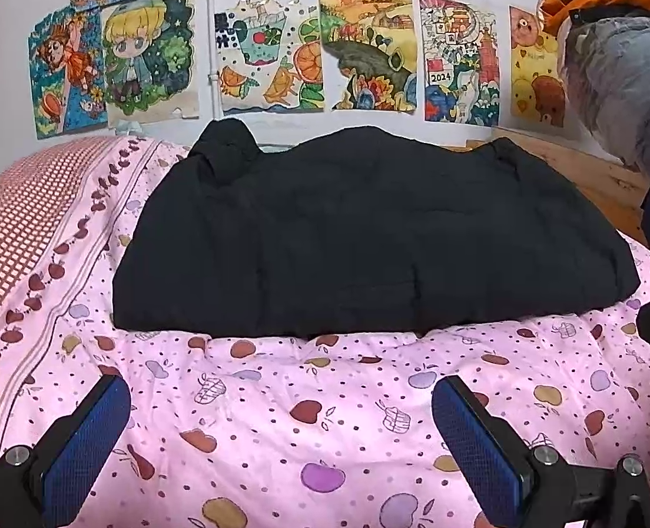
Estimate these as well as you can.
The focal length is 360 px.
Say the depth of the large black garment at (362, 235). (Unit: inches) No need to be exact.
11
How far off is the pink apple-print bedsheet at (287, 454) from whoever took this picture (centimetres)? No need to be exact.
16
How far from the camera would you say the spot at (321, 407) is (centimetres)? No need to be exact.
20
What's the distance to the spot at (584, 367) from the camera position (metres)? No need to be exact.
0.22
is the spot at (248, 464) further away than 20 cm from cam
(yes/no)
no
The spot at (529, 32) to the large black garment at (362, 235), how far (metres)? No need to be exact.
1.11
